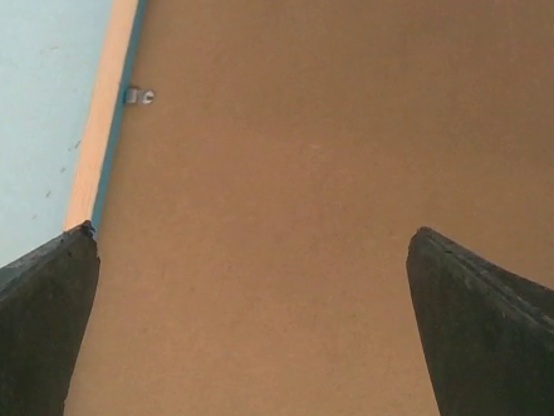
How much left-right adjustment before the fingers are lined up with the board seen at (423,103), in millimeters? Just about 84 mm right.
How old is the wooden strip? Can't tell from the photo.
depth from camera for the board seen at (423,103)
Measure in millimeters. Maybe 267 mm.
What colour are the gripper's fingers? The gripper's fingers are black or dark grey.
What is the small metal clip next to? The small metal clip is next to the inner edge of the wooden strip.
